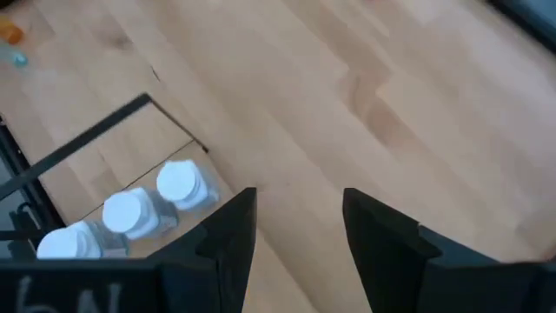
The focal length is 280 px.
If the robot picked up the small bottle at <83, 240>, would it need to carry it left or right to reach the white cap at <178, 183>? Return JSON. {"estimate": "right"}
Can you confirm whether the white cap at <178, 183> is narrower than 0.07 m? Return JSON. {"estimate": true}
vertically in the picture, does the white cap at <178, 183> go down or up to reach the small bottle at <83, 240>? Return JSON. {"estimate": "down"}
